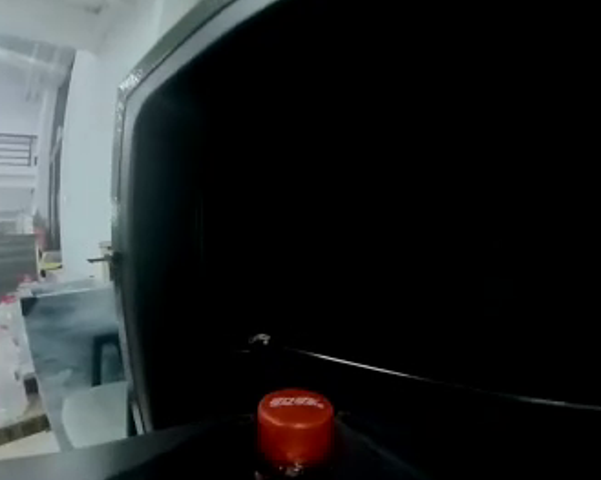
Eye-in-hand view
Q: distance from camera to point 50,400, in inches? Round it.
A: 27 inches, roughly.
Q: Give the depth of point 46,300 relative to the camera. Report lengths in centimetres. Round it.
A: Around 75 centimetres.
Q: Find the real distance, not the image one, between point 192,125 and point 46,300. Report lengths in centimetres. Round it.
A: That's roughly 107 centimetres.
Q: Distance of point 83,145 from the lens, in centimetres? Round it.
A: 182 centimetres or so.
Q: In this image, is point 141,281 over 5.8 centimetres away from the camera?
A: Yes.
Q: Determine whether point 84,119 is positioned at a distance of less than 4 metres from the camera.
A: Yes.
